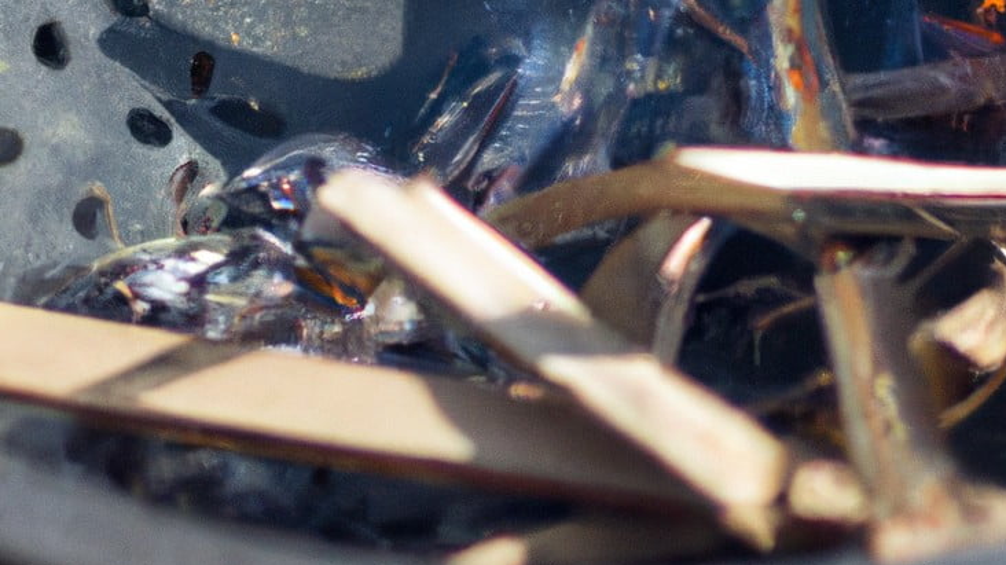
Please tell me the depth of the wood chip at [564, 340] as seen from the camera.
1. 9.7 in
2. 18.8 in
2. 18.8 in

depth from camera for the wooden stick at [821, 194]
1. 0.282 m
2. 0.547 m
2. 0.547 m

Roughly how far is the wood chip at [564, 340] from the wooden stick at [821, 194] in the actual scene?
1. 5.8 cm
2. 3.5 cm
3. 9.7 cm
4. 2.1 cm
3. 9.7 cm

